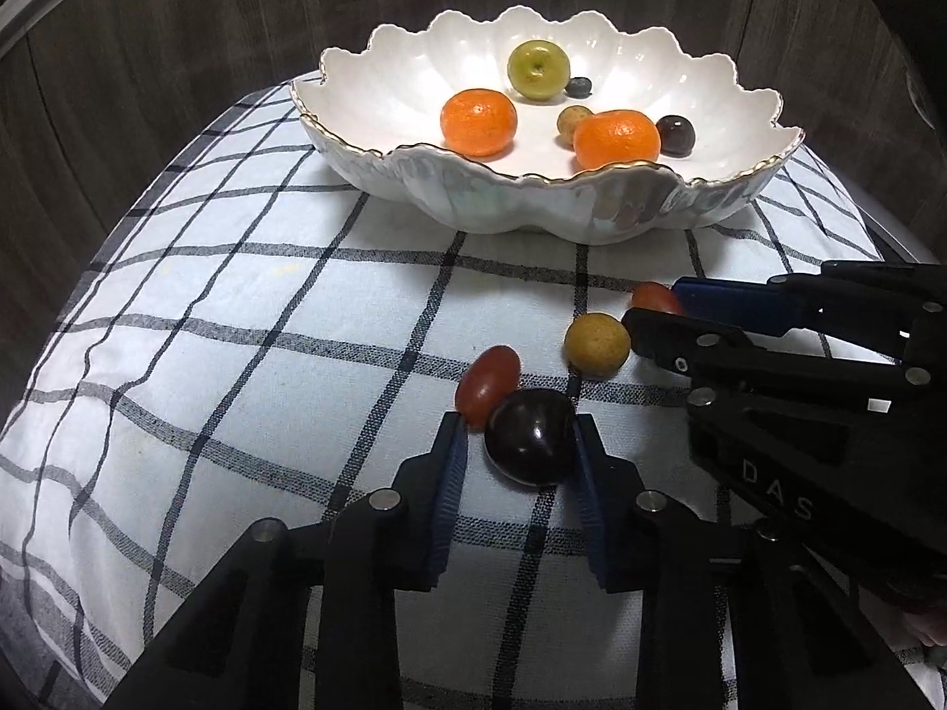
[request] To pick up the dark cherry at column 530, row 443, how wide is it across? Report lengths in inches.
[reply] It measures about 1.0 in.
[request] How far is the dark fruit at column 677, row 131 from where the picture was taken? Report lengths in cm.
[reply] Somewhere near 22.1 cm.
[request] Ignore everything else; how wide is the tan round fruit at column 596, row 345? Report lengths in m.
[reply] My estimate is 0.023 m.
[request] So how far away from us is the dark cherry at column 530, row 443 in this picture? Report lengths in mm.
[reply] Close to 108 mm.
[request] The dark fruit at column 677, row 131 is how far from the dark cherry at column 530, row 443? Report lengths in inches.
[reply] Around 8.5 in, point to point.
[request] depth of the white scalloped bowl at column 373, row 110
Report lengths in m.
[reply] 0.226 m.
